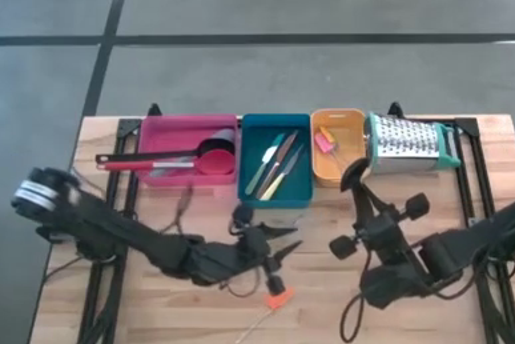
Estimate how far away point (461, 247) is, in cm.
66.0
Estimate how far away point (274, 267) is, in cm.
79.5
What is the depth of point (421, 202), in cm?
71.7
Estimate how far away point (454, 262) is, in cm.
65.5
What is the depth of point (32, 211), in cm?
66.8
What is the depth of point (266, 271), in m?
0.806
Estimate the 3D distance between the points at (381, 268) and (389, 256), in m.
0.073
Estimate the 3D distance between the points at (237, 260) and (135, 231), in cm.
18.7
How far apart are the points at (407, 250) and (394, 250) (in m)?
0.034
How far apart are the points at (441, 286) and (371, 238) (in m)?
0.127
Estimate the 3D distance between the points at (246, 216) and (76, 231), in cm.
32.9
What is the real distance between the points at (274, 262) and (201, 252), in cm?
15.5
